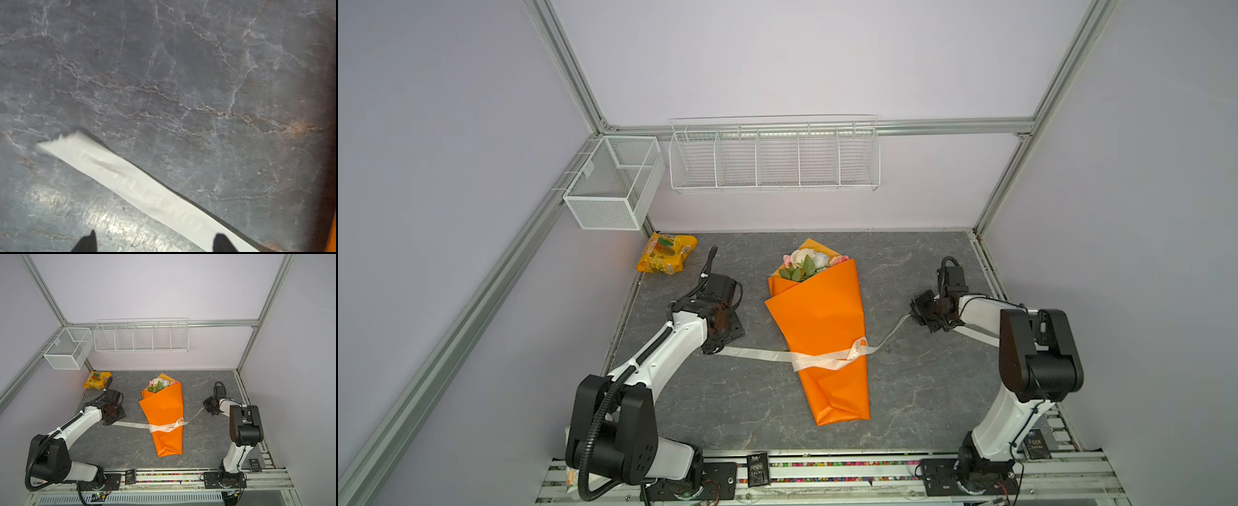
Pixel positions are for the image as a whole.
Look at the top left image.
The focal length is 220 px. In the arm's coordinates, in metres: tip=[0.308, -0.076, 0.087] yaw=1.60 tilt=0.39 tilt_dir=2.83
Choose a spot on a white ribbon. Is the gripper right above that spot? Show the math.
White ribbon: pixel (130, 185)
Spot straight below the gripper: (133, 183)
Gap right in the image ≈ -0.002 m
Gap up in the image ≈ -0.001 m
Image right, in the arm's axes = (cos(yaw), sin(yaw)) = (cos(1.60), sin(1.60)) = (-0.029, 1.000)
Image up, in the arm's axes = (-sin(yaw), cos(yaw)) = (-1.000, -0.029)
Move = gap right × image right + gap up × image up = -0.002 × (-0.029, 1.000) + (-0.001) × (-1.000, -0.029) = (0.001, -0.002) m
New position = tip + move = (0.308, -0.076) + (0.001, -0.002) = (0.309, -0.078) m
Distance to move = √(0.001² + (-0.002)²) = 0.002 m
Lined up (within 0.02 m)? 0.002 < 0.02, so yes
